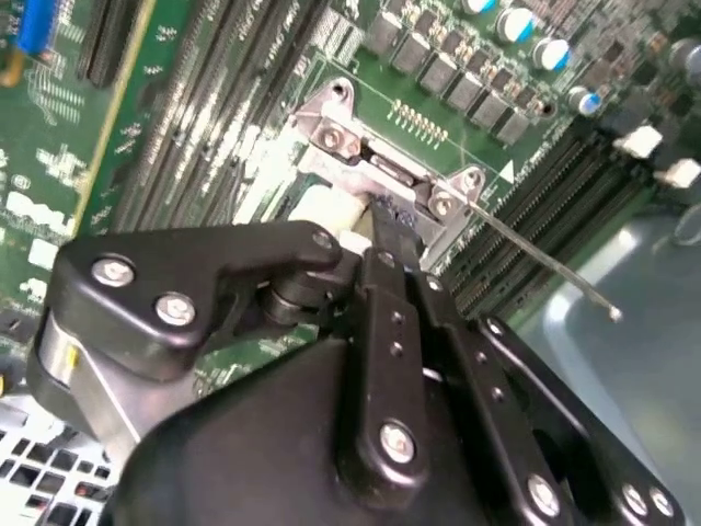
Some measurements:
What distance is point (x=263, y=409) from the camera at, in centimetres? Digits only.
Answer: 6.4
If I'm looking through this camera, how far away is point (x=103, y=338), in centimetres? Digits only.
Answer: 6.6
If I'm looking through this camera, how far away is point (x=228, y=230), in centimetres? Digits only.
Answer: 9.5
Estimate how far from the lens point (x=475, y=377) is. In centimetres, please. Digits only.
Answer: 8.5
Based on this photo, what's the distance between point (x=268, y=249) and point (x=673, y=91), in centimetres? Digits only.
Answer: 14.1
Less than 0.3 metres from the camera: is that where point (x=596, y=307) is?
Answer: Yes.
